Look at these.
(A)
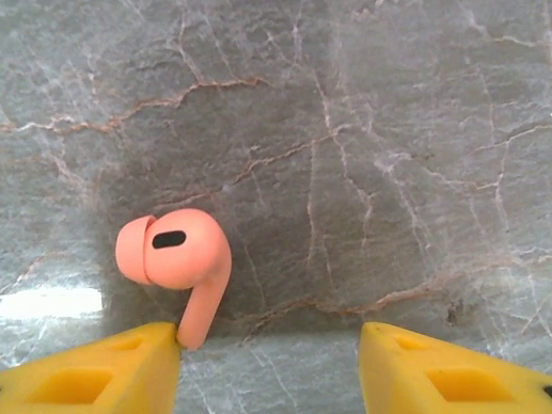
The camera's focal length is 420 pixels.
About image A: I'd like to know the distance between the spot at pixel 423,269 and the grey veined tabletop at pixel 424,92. 3.9cm
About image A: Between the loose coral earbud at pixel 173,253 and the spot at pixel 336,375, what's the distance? 5.3cm
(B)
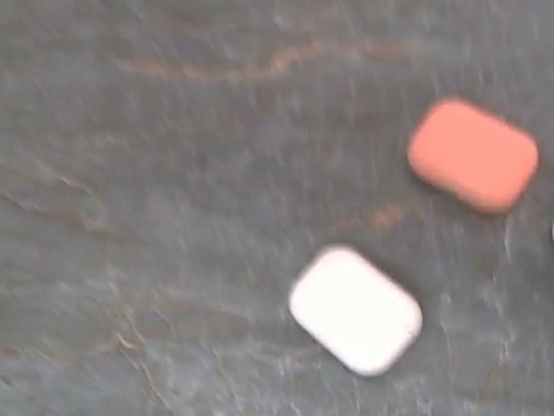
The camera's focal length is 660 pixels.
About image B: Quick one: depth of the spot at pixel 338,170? 35.7cm
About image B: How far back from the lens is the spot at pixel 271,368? 32.2cm
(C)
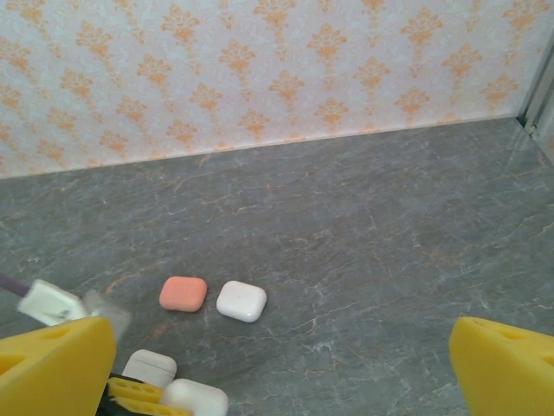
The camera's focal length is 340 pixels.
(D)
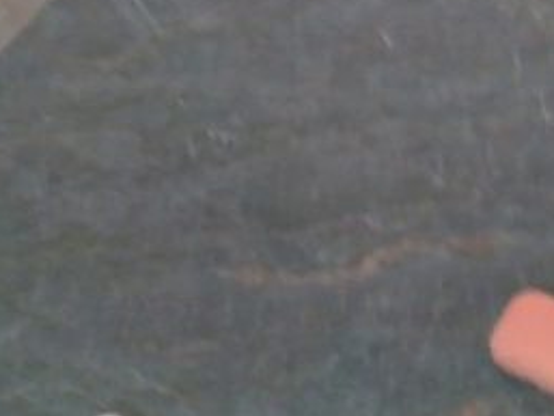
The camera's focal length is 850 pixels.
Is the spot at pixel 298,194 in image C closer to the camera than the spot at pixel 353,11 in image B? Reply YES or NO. NO
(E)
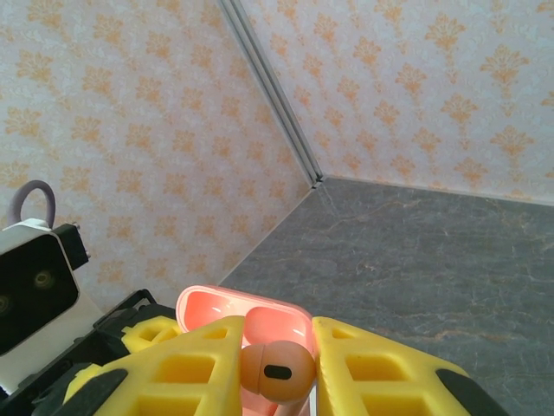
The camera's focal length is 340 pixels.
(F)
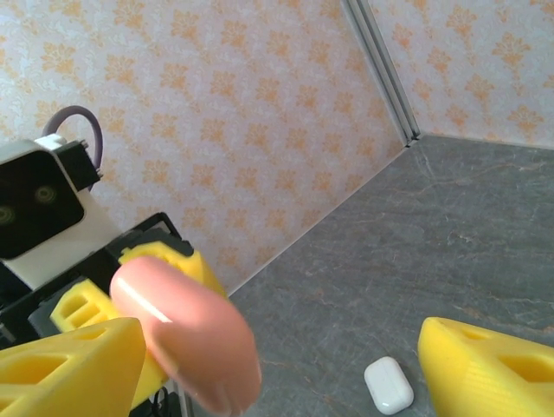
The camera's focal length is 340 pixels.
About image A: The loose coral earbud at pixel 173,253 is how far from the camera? 7.8cm
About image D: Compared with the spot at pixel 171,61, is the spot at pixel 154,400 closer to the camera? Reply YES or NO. YES
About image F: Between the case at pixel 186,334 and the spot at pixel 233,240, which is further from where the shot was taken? the spot at pixel 233,240
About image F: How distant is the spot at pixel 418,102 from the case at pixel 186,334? 81.7cm
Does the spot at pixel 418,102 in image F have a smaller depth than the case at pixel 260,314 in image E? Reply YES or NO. NO
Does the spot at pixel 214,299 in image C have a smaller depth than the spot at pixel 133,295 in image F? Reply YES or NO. NO
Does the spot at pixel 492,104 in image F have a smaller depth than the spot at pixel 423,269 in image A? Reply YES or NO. NO
